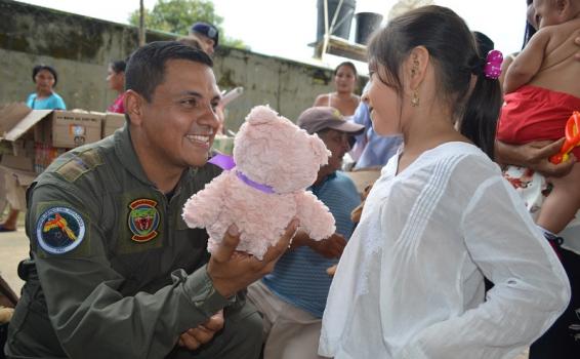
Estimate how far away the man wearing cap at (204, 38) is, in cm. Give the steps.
Edge pixels: (193, 23), (217, 47)
Real span ≈ 32.1 cm
Apparent span = √((217 − 193)² + (47 − 23)²) = 34 px
Focal length ≈ 450 px
Distance = focal length × real span / apparent span = 450 × 32.1 / 34 = 424.9 cm
